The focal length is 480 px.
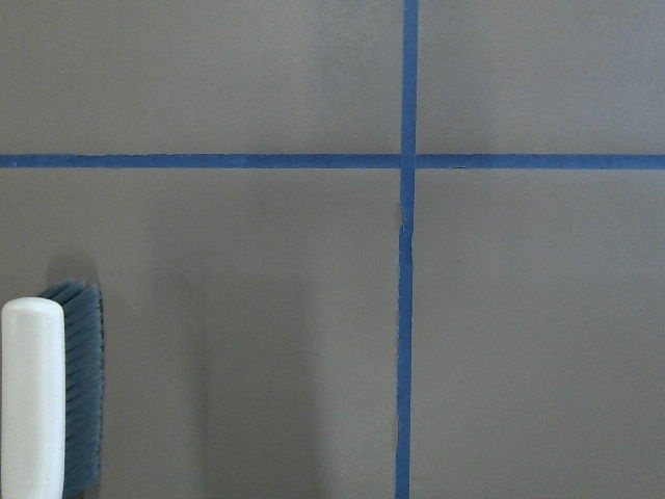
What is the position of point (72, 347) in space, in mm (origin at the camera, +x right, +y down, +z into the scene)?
(-179, 68, 328)

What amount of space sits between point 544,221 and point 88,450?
0.36 m

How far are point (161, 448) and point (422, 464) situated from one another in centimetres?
19.0

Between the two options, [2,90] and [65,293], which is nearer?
[65,293]

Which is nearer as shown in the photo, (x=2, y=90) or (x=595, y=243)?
(x=595, y=243)

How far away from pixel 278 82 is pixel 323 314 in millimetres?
168

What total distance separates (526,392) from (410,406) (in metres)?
0.08

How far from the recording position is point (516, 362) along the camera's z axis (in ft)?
1.10

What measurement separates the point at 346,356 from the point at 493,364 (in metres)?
0.10

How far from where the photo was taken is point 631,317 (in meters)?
0.33

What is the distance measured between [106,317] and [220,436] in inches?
4.75

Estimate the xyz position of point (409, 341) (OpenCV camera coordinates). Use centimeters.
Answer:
(5.4, 6.6, 34.1)

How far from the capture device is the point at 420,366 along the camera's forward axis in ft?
1.12

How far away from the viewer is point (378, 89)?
33.8cm

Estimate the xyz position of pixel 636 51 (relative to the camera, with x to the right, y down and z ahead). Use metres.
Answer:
(0.207, -0.134, 0.327)

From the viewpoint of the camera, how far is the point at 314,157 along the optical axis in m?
0.34

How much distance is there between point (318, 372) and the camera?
345 mm

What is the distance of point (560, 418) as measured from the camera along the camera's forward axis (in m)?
0.34

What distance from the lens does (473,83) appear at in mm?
334

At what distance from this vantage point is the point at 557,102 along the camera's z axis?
0.33m
